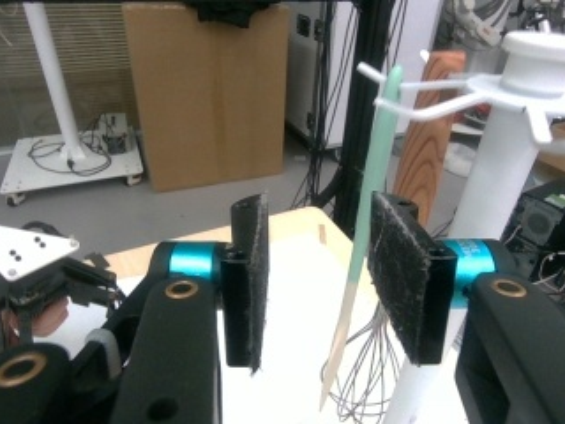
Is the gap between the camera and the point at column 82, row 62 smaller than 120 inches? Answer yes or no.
yes

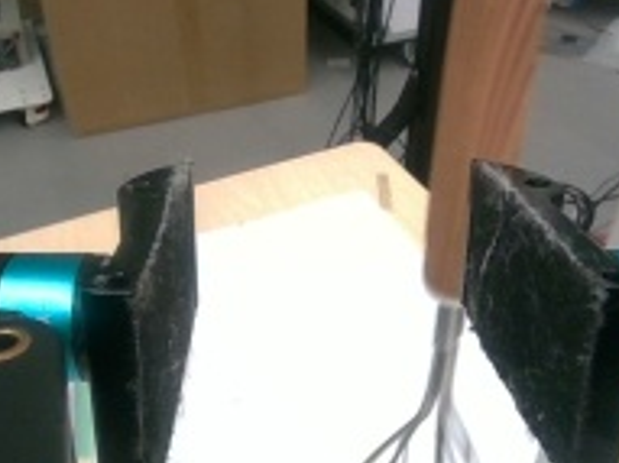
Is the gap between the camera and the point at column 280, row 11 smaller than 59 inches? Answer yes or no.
no

